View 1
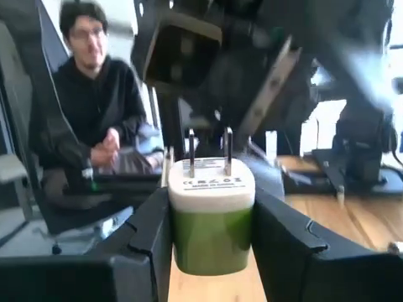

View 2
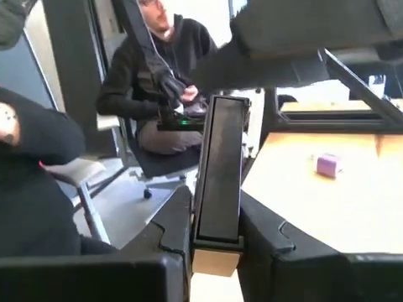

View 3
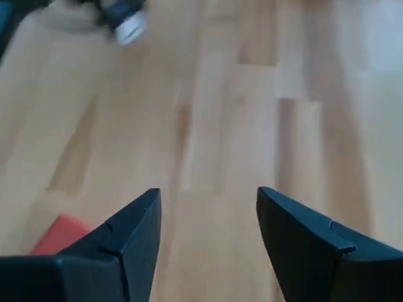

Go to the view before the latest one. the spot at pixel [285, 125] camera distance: 56.6 cm
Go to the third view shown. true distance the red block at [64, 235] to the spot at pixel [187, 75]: 20.0 cm
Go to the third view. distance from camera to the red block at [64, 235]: 20.9 cm
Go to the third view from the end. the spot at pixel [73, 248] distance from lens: 158.5 cm
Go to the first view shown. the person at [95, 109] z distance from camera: 114.8 cm
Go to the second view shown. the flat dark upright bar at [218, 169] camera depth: 8.9 cm
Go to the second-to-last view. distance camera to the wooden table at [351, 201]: 35.6 cm
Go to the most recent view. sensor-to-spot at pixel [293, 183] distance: 26.1 cm
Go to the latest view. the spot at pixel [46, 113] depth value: 27.9 cm
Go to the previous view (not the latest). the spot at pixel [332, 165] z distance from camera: 39.8 cm
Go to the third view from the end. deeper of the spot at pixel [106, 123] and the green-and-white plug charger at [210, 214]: the spot at pixel [106, 123]
